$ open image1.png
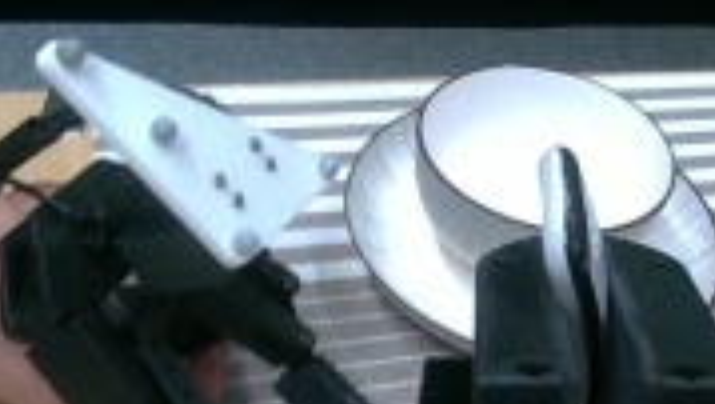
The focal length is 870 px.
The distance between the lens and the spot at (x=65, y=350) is 26.9 cm.
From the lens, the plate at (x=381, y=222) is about 41.2 cm away.
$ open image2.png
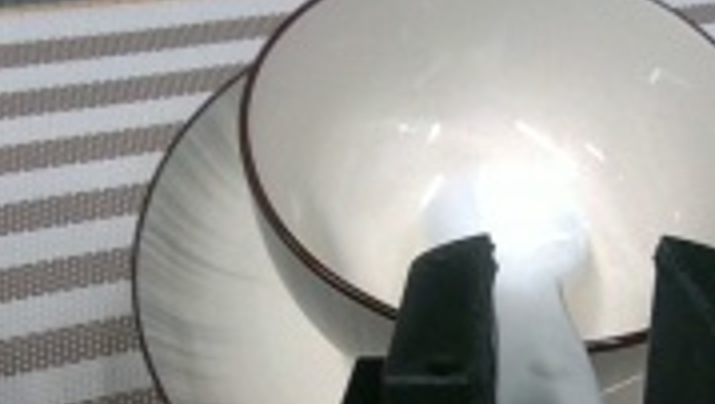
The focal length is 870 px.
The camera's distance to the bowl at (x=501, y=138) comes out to 23.8 cm.
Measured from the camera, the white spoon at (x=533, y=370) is 12.4 cm away.
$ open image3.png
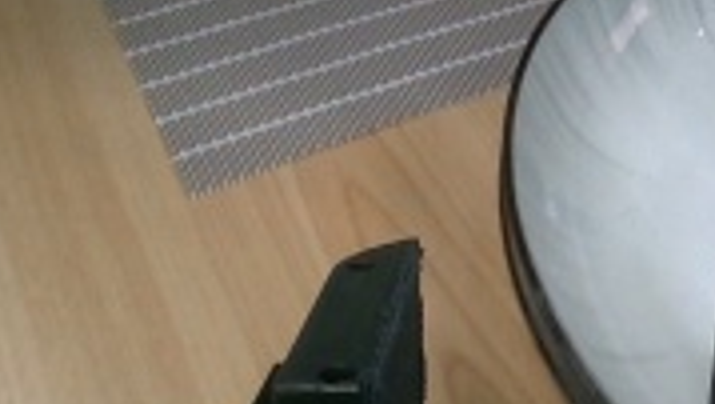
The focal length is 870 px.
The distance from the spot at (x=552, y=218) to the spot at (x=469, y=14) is 9.6 cm.
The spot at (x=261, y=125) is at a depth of 21.4 cm.
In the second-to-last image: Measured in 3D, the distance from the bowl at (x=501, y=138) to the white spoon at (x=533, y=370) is 12.2 cm.
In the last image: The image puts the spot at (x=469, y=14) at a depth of 23.6 cm.
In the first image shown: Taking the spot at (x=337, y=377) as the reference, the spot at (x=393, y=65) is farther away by 124.6 cm.
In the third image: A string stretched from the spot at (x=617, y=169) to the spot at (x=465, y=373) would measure 5.2 cm.
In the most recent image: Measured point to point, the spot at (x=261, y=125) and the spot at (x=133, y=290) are 5.1 cm apart.
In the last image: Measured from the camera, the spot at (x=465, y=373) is 16.9 cm away.
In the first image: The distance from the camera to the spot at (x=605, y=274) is 9.8 cm.
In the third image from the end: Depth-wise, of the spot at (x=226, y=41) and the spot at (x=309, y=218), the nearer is the spot at (x=309, y=218).
